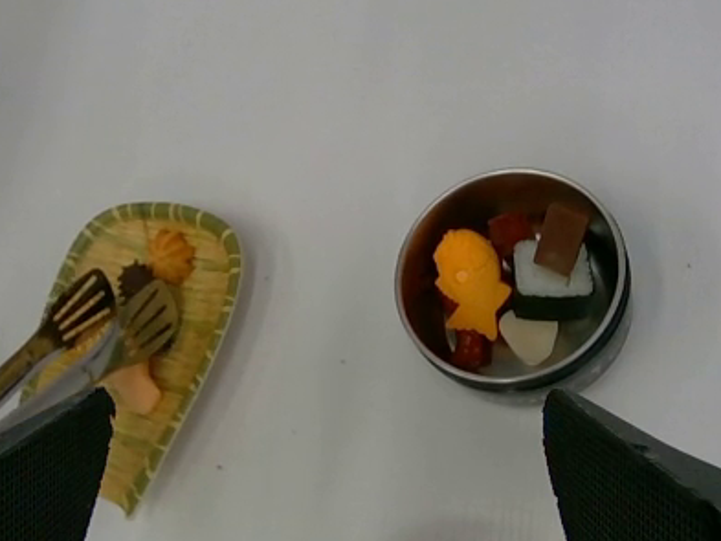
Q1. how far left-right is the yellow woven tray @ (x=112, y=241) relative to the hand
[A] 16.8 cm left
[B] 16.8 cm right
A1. A

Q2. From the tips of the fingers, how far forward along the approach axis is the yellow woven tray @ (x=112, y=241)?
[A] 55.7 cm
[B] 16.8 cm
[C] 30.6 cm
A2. C

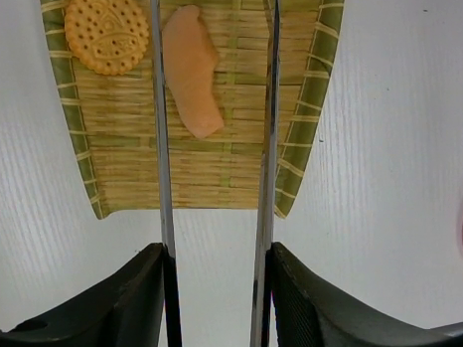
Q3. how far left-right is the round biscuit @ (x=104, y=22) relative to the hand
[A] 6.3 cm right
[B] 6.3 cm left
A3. B

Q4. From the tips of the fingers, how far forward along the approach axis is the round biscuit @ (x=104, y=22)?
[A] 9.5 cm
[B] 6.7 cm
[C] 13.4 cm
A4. C

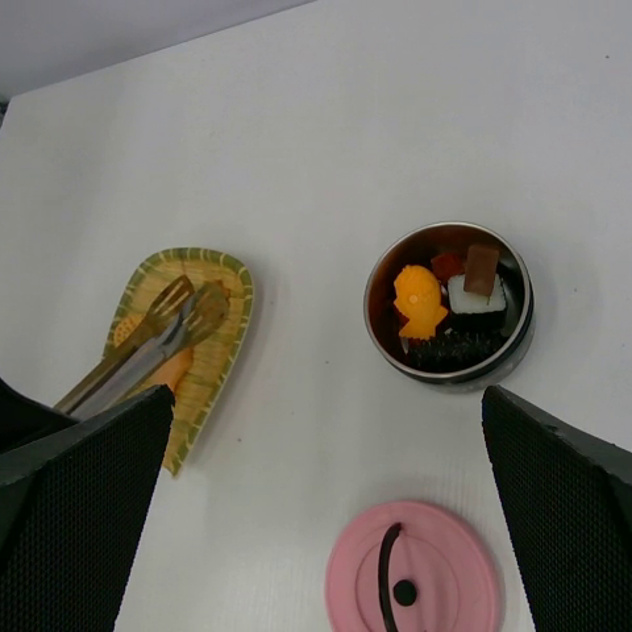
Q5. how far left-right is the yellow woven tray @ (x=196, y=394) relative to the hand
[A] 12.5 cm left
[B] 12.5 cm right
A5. A

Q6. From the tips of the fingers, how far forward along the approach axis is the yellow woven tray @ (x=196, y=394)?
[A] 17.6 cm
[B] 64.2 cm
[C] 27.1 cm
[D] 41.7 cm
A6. A

